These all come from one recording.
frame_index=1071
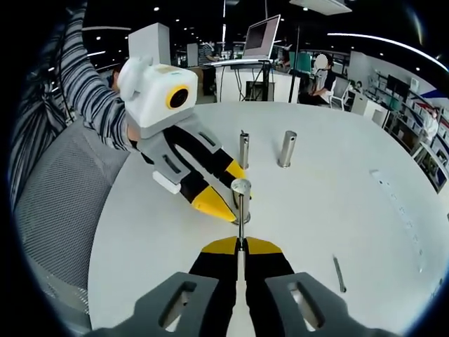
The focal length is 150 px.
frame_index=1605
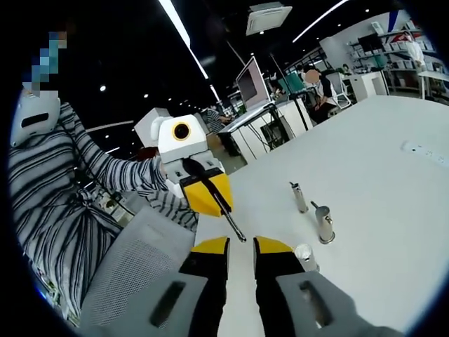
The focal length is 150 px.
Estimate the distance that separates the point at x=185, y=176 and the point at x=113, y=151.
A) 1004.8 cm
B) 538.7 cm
B) 538.7 cm
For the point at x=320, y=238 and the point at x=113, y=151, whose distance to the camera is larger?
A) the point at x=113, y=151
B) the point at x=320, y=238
A) the point at x=113, y=151
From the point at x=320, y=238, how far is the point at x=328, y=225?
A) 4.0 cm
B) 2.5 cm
A) 4.0 cm
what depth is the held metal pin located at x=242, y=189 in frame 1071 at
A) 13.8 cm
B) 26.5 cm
A) 13.8 cm
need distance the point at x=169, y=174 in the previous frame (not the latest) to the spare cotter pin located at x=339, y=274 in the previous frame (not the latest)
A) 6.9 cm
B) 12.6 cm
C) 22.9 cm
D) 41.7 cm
C) 22.9 cm
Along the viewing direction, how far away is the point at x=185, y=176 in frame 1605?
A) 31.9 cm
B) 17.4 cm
B) 17.4 cm
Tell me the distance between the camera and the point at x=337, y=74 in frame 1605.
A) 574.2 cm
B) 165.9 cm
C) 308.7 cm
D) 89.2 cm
B) 165.9 cm
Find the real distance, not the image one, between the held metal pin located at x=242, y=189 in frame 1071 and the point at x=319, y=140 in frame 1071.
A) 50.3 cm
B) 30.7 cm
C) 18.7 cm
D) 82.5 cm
B) 30.7 cm
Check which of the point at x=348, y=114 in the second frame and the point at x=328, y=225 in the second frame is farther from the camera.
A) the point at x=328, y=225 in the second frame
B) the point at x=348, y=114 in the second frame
B) the point at x=348, y=114 in the second frame
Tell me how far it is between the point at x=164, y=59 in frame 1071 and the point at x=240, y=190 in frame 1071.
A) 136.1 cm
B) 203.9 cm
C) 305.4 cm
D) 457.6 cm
D) 457.6 cm
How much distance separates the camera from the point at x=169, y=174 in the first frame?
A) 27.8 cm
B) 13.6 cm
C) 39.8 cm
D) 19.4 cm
B) 13.6 cm
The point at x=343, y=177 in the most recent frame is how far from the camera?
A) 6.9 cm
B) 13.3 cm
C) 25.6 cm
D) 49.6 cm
C) 25.6 cm
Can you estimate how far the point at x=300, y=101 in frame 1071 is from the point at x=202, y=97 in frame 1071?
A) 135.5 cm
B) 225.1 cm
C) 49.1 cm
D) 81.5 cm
B) 225.1 cm
